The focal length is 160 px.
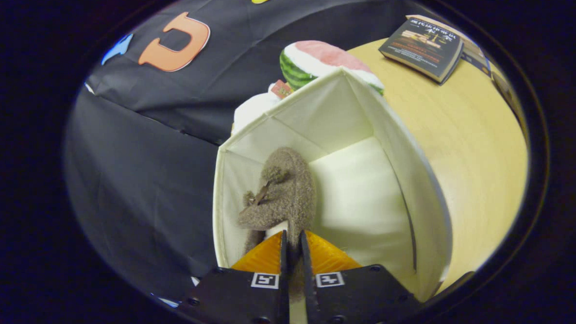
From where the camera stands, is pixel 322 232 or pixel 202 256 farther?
pixel 202 256

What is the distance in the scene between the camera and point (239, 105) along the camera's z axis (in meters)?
0.62

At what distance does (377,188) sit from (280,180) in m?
0.12

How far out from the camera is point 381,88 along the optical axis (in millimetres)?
186

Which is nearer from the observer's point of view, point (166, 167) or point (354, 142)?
point (354, 142)

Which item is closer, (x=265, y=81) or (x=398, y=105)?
(x=398, y=105)

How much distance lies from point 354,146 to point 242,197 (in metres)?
0.17

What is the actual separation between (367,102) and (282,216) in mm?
145

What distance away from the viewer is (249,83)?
53.4 centimetres

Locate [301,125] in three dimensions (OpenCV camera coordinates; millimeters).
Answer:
(15, -48, 174)

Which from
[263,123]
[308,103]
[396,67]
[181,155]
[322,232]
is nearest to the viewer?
[308,103]

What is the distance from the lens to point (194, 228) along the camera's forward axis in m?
0.60

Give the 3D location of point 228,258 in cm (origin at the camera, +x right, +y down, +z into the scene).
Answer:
(-6.4, 11.4, 12.2)

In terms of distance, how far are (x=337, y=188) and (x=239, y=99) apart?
0.58m

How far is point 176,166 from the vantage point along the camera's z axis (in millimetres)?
600

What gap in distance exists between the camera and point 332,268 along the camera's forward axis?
0.07 meters

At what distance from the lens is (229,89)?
0.54 m

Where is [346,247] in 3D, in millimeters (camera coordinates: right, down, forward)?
(77, 134, 173)

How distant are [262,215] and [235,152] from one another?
0.11 meters

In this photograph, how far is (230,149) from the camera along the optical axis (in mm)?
199

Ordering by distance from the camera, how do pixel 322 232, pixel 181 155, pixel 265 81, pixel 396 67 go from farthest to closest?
1. pixel 181 155
2. pixel 265 81
3. pixel 396 67
4. pixel 322 232

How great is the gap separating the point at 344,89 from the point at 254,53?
501mm

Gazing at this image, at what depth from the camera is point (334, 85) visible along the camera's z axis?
0.12 m
